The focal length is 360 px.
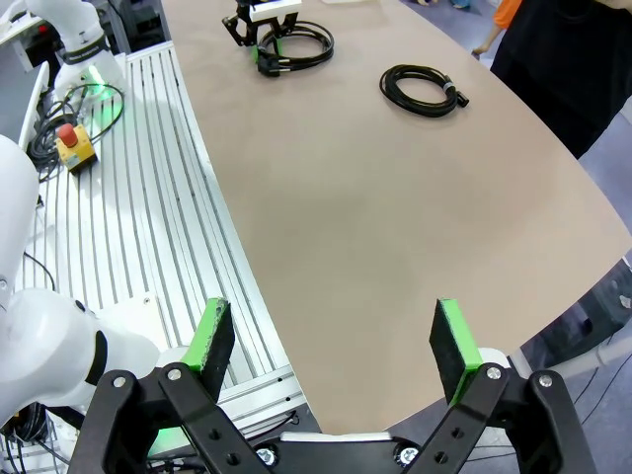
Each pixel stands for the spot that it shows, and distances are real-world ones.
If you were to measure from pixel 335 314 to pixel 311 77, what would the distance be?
1.382ft

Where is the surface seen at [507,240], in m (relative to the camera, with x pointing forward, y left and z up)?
(0.430, -0.253, 0.008)

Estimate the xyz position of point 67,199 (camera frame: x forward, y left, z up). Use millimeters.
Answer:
(620, 525, 98)

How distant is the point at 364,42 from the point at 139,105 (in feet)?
1.806

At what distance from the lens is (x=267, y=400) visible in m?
0.467

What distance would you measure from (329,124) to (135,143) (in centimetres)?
45.3

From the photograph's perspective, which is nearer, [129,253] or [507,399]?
[507,399]

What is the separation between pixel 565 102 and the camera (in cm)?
64.9

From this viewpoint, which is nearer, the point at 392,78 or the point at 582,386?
the point at 392,78

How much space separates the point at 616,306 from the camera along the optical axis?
869mm

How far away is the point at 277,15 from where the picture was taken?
0.552 m

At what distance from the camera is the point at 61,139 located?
22.79 inches

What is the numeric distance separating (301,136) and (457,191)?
235 mm

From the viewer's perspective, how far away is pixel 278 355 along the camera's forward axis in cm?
50.2

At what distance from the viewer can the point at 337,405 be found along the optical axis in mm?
331

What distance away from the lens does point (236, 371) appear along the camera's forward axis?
1.586 ft

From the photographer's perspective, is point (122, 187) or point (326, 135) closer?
point (326, 135)

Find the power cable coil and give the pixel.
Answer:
[313, 40]
